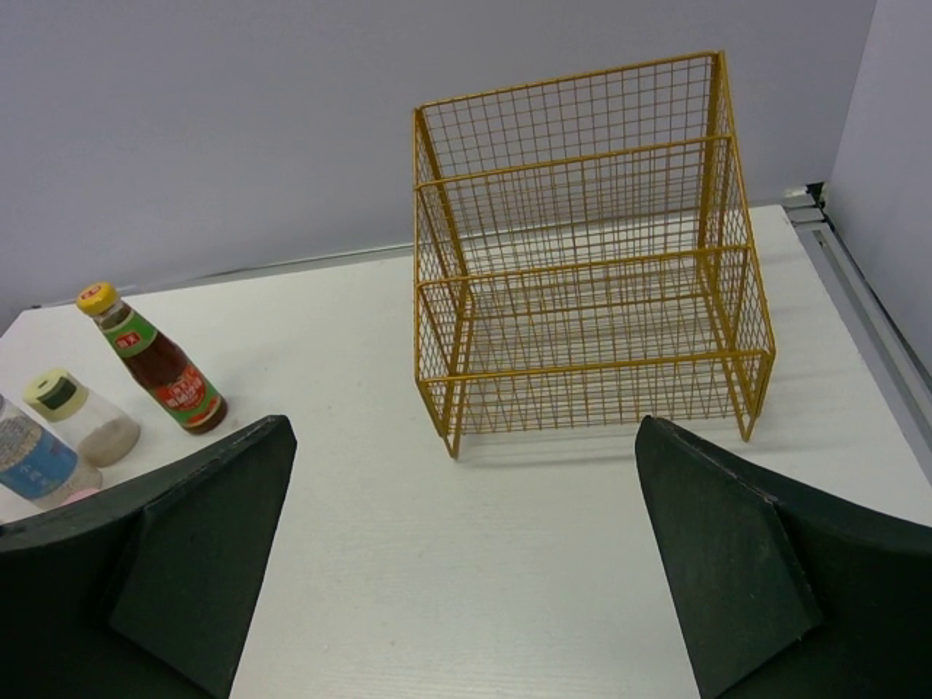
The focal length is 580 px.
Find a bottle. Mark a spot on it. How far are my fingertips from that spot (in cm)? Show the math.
Where the fingertips would meet: at (461, 427), depth: about 14.9 cm
Bottle: at (156, 363), depth: about 54.9 cm
Forward = object depth - fingertip depth = 54.9 - 14.9 = 40.0 cm
Right of the fingertips: about -29.3 cm
Down from the fingertips: about -0.5 cm
Total distance = sqrt(forward^2 + right^2 + down^2) = sqrt(40.0^2 + (-29.3)^2 + (-0.5)^2) = 49.6 cm
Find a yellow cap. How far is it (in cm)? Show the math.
Location: (98, 297)
Opposite edges: (83, 312), (111, 284)
Span in the image = sqrt((111 - 83)^2 + (312 - 284)^2) = 40 px
True span: about 3.3 cm
Distance from the camera = focal length * true span / span in the image = 580 * 3.3 / 40 = 47.9 cm
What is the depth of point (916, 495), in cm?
40.9
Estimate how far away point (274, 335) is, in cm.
70.3
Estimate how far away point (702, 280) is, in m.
0.587
